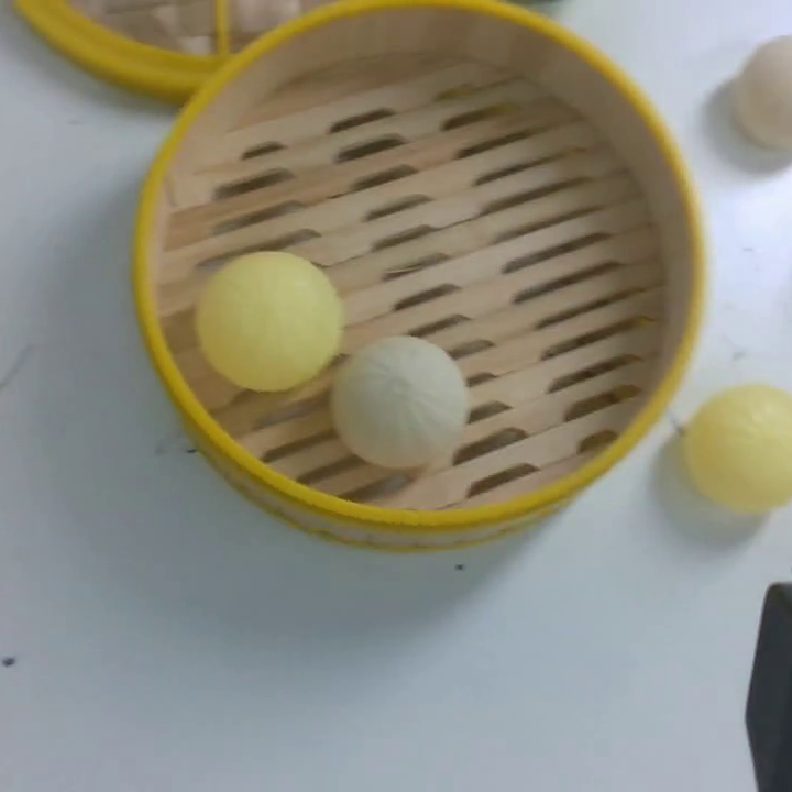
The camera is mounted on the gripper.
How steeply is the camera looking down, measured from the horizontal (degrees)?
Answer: 73
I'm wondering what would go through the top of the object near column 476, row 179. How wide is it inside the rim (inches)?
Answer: 8.3
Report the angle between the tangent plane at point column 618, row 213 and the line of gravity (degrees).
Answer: 81
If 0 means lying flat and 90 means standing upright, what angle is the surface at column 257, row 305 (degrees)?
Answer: 3
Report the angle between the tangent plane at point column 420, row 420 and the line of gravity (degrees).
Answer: 62
